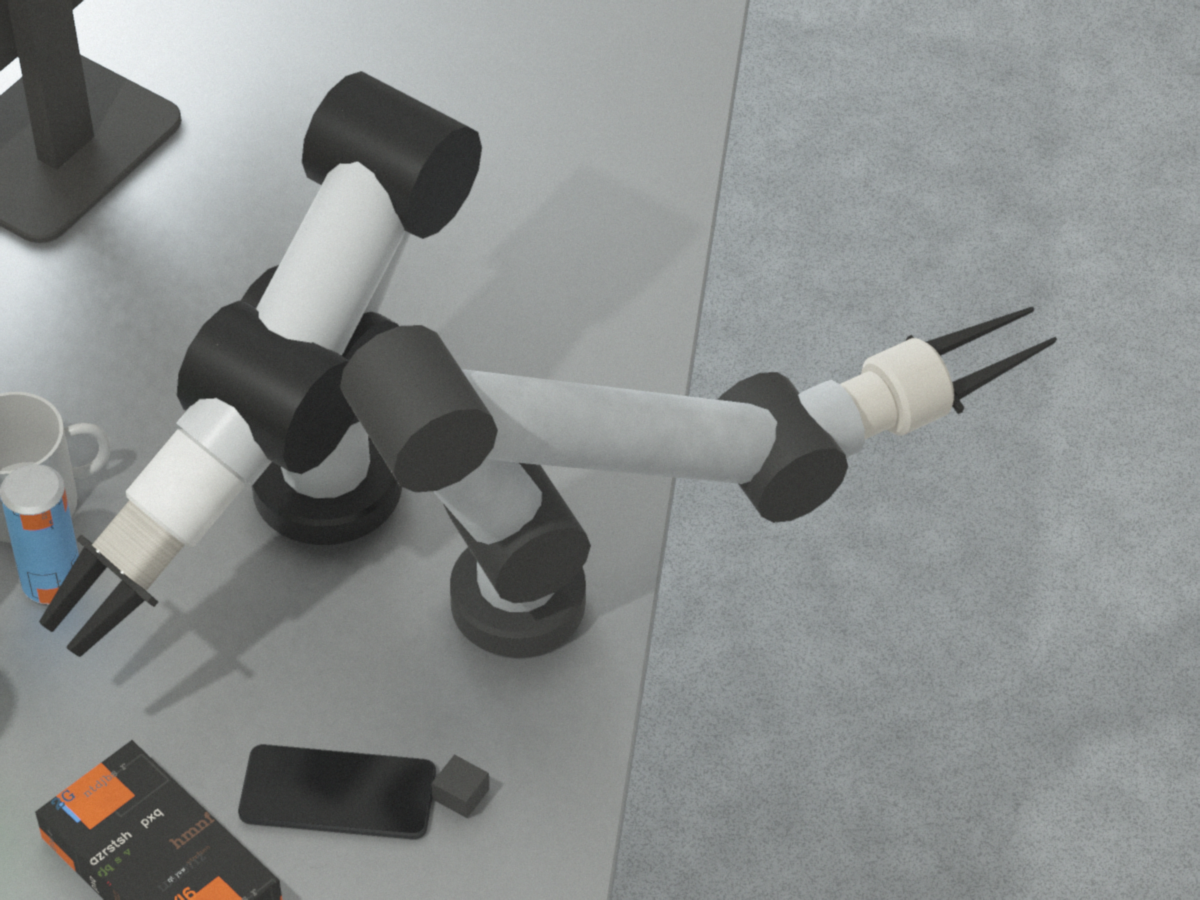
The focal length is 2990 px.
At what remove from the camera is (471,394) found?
2287 millimetres

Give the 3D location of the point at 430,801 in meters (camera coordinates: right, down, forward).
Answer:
(-0.138, 0.287, 2.446)

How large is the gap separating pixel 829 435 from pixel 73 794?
2.292 ft

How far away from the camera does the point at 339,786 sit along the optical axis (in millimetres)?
2452

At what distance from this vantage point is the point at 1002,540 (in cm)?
363.9

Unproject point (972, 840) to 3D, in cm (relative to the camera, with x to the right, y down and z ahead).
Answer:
(41.9, 44.0, 337.0)

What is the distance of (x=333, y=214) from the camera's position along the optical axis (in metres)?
2.41

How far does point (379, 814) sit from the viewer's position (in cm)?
243.6

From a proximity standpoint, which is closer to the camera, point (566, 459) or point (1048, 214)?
point (566, 459)

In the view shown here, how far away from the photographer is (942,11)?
13.884ft

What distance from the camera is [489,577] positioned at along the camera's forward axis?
96.85 inches

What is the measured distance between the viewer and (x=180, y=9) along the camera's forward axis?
3.05 m

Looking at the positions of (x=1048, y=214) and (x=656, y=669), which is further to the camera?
(x=1048, y=214)

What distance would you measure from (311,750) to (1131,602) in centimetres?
141.3

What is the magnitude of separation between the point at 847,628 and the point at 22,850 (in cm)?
136.9

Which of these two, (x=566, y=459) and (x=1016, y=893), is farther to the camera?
(x=1016, y=893)

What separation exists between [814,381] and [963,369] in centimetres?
19.2
